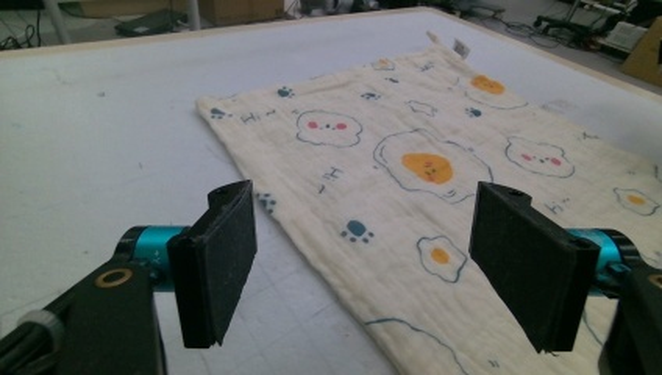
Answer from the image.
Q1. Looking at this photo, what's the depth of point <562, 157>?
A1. Its depth is about 0.278 meters.

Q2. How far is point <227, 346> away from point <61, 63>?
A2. Just about 0.306 meters.

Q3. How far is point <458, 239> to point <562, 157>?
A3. It's about 0.153 meters.

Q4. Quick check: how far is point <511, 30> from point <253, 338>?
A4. roughly 3.462 meters

